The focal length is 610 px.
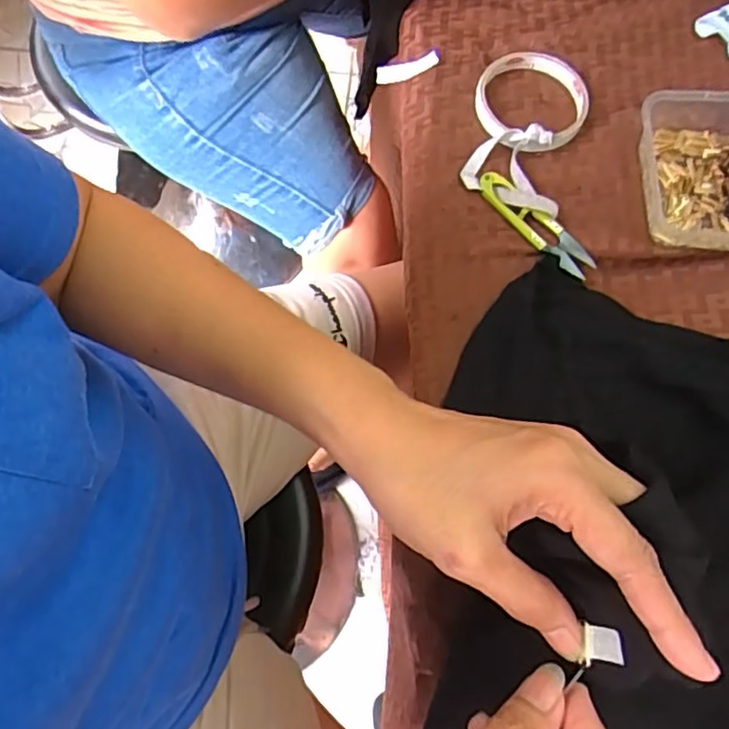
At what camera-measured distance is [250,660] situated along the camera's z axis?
48.8cm

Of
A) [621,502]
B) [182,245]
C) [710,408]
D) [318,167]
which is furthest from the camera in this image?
[318,167]

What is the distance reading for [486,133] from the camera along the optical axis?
465 millimetres

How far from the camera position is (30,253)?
0.283 meters

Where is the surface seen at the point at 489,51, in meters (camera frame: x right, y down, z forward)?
(0.100, -0.251, 0.492)

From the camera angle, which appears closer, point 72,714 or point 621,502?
point 621,502

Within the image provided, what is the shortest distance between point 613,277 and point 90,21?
54.1 centimetres

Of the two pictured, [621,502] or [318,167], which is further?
[318,167]

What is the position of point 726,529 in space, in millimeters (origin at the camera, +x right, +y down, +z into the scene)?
(222, 101, 376)

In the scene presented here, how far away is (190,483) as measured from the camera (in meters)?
0.416

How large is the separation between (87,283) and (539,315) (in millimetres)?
280

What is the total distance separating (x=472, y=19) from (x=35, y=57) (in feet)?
1.708

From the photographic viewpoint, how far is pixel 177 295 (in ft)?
0.978

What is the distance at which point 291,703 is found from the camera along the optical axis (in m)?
0.484

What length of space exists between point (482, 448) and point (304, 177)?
1.631 feet

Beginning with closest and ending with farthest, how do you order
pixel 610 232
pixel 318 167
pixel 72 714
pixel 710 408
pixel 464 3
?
pixel 72 714
pixel 710 408
pixel 610 232
pixel 464 3
pixel 318 167

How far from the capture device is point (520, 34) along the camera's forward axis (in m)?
0.497

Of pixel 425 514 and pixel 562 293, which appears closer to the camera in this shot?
pixel 425 514

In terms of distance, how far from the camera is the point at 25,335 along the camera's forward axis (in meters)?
0.255

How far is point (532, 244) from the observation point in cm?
44.0

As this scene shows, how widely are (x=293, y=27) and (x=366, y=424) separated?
0.597m

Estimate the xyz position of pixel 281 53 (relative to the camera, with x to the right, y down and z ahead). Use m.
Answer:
(-0.088, -0.328, 0.645)

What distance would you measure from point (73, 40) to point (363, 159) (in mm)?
328
